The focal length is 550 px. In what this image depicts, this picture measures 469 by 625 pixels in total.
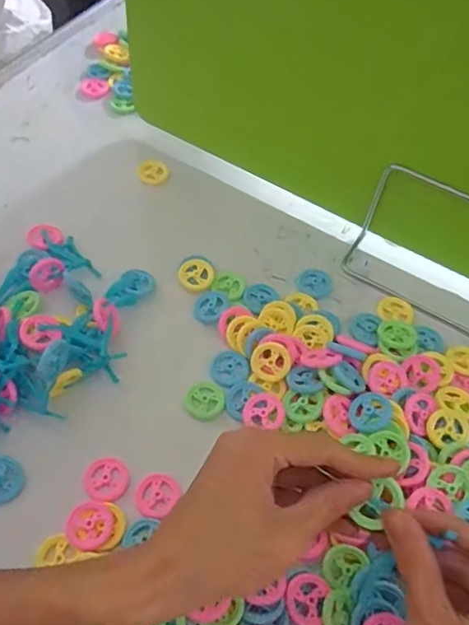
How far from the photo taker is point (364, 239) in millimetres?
506

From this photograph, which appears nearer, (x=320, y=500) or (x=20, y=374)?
(x=320, y=500)

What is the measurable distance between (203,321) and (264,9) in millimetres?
343

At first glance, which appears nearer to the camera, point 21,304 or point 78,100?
point 21,304

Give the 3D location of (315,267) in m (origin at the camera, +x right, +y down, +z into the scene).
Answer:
(0.071, -0.040, 0.486)

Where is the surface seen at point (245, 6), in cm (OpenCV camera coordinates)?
(1.1, -30.5, 55.4)

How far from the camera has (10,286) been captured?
0.441 m

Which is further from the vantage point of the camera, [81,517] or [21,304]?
[21,304]

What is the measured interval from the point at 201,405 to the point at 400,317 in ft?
0.598

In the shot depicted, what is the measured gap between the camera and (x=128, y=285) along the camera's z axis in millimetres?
446

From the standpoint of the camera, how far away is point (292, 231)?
510 mm

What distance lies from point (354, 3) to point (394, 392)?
0.438m

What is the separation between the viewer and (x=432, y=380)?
41.8 cm

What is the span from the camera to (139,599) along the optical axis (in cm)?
24.5

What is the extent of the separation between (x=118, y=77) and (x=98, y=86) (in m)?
0.025

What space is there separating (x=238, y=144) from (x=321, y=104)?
10.9 cm

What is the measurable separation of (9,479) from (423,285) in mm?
365

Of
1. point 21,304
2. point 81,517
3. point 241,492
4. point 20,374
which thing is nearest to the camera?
point 241,492

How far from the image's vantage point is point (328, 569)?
0.341 meters

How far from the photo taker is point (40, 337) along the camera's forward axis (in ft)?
1.277

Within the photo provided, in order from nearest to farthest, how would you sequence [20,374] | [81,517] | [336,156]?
[81,517]
[20,374]
[336,156]

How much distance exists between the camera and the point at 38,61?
633mm

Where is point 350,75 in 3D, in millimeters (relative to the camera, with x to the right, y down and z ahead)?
(132, -272, 639)
